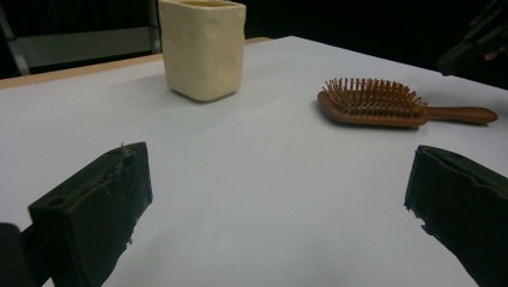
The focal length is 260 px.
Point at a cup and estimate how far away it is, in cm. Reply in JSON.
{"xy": [204, 48], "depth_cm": 28.3}
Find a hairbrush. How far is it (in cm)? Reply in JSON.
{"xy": [370, 103], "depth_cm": 30.4}
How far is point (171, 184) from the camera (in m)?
0.20
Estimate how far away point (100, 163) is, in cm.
7.3
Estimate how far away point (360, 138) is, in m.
0.29
